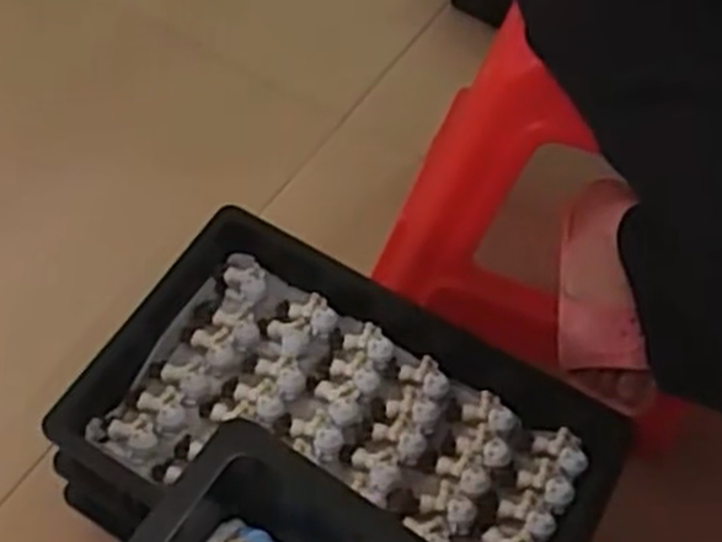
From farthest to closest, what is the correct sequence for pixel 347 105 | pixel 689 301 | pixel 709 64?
pixel 347 105
pixel 689 301
pixel 709 64

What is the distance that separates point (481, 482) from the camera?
2.875ft

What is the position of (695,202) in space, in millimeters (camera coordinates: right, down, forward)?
(284, -61, 865)

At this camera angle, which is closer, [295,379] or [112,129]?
[295,379]

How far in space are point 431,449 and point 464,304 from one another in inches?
8.66

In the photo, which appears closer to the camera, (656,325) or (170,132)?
(656,325)

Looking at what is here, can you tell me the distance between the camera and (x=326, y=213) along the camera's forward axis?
1.426 metres

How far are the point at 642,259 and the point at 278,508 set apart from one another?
546 mm

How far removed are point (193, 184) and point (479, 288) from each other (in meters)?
0.618

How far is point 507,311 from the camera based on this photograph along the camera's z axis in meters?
1.063

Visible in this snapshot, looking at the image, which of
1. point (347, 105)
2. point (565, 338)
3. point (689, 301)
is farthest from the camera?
point (347, 105)

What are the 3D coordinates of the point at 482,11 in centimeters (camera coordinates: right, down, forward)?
(18.6, -41.0, 150.7)

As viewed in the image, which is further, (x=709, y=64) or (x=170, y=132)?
(x=170, y=132)

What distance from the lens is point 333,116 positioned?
4.688 feet

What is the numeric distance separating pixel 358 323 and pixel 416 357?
65mm

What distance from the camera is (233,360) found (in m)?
0.912

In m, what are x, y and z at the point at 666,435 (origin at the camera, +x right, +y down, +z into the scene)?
(0.321, 0.176, 1.077)

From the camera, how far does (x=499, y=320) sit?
1.073 meters

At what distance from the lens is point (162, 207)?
151.2cm

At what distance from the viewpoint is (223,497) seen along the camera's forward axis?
534 mm

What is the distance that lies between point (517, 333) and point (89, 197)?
2.641ft

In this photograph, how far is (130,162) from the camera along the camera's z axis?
5.013 feet

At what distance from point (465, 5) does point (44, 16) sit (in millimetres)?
712
